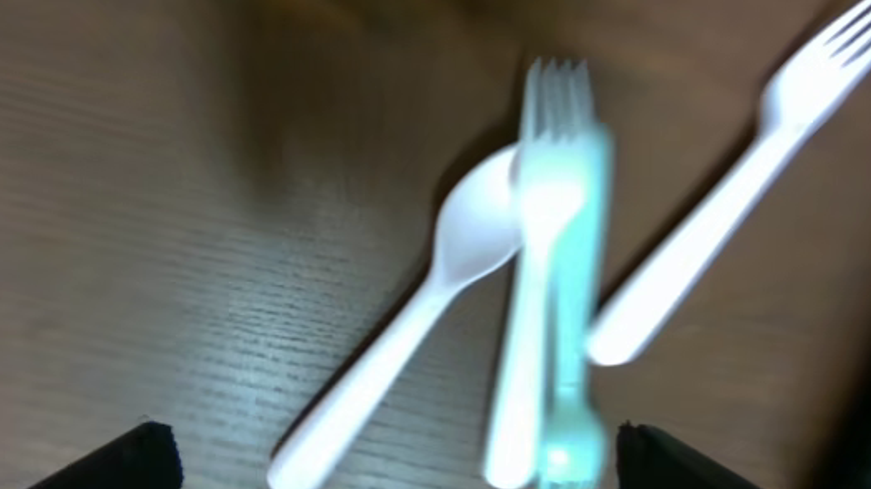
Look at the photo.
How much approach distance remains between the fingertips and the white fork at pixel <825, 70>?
13.2 centimetres.

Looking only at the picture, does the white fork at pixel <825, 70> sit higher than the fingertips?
Yes.

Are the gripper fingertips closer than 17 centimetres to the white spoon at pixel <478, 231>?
Yes.

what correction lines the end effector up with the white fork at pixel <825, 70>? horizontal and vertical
15.6 centimetres right / 5.0 centimetres up.

